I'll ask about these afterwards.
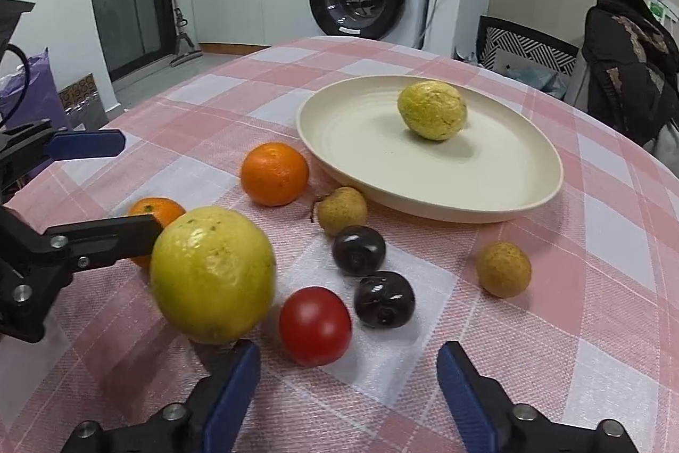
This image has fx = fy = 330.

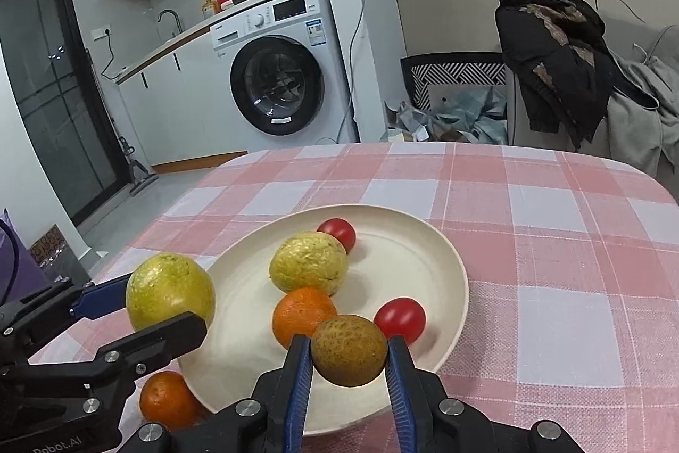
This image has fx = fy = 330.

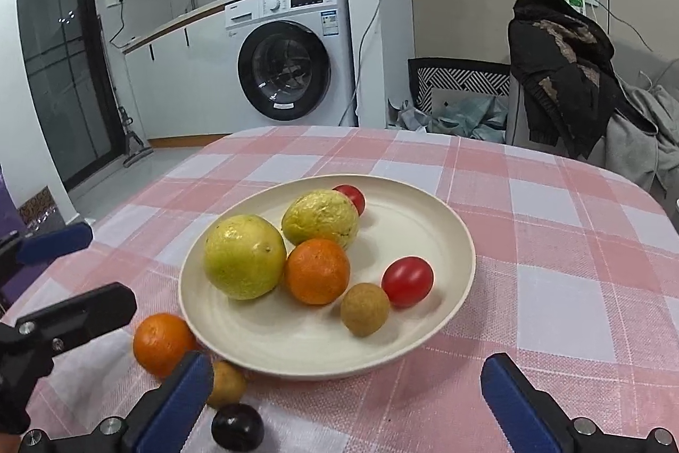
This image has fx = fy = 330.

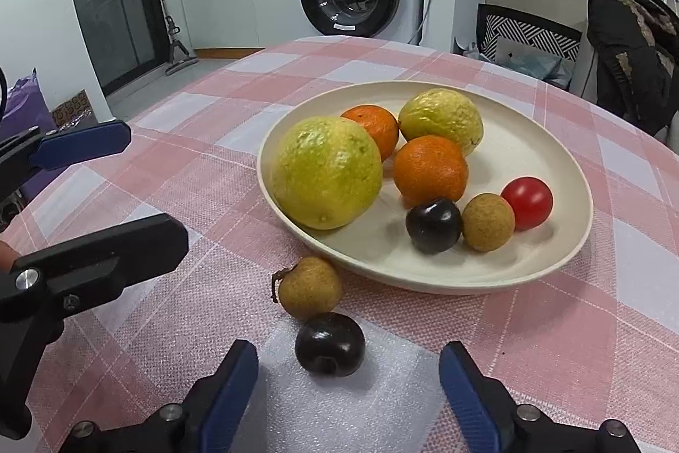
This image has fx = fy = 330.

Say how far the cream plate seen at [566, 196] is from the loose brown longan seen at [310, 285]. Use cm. 15.9
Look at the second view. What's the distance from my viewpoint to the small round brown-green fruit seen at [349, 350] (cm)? 10.9
